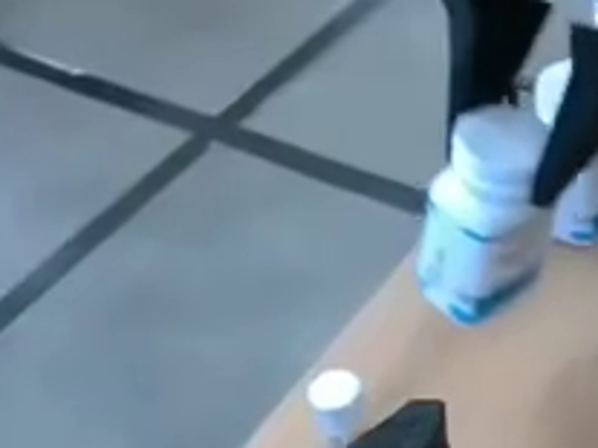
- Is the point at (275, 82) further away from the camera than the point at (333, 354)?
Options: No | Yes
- Yes
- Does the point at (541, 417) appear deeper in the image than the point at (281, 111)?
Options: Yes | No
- No
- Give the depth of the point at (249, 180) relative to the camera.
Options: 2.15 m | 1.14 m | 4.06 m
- 2.15 m
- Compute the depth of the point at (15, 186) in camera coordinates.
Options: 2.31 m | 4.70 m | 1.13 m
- 2.31 m
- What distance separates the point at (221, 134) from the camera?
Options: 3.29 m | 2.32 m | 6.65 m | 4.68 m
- 2.32 m
